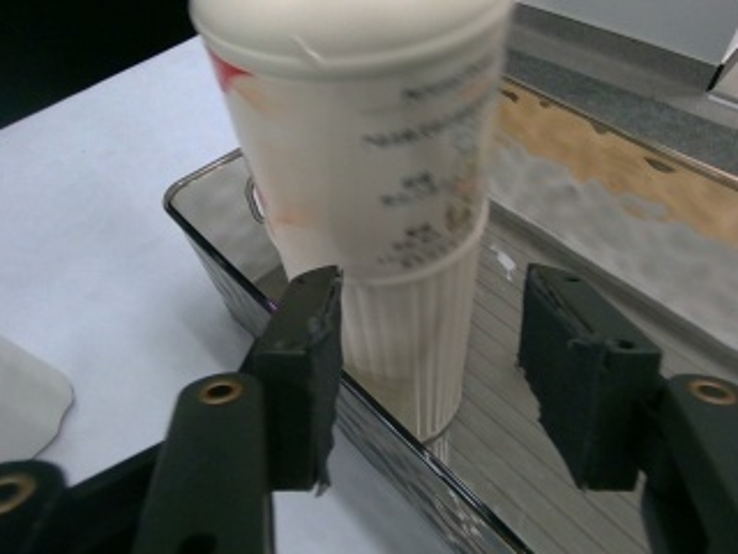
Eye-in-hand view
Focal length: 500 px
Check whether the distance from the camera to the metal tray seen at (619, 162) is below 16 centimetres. No.
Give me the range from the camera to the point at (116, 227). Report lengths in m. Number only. 0.299
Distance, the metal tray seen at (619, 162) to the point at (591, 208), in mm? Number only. 31
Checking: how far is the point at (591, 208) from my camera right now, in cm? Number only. 23.3
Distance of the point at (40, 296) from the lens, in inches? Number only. 10.7
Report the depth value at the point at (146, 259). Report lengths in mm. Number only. 281
